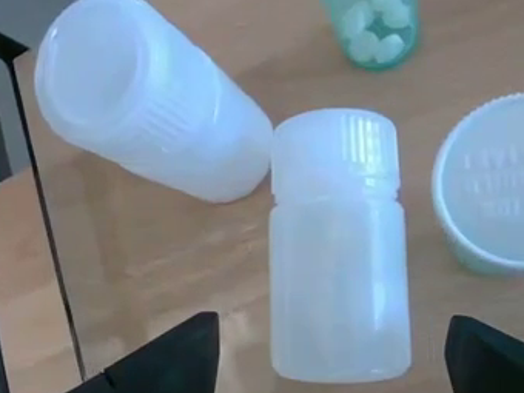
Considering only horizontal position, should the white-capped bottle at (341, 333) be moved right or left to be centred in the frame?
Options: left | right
left
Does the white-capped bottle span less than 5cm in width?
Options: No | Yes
Yes
